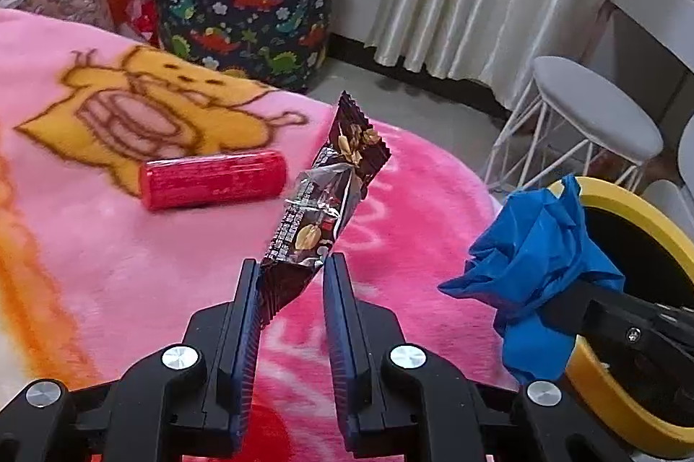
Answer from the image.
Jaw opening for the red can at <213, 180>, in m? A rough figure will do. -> approximately 0.03 m
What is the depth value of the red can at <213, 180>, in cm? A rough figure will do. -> approximately 26 cm
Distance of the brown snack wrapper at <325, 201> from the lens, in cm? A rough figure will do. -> approximately 13 cm
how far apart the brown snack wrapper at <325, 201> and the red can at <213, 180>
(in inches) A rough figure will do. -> approximately 6 in
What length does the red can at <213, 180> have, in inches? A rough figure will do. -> approximately 4 in
